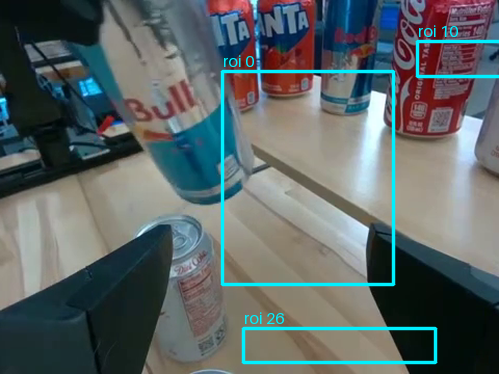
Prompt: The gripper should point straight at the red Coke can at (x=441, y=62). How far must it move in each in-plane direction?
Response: Right 0.143 meters and up 0.054 meters.

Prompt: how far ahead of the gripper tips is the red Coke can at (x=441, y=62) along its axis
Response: About 0.178 meters.

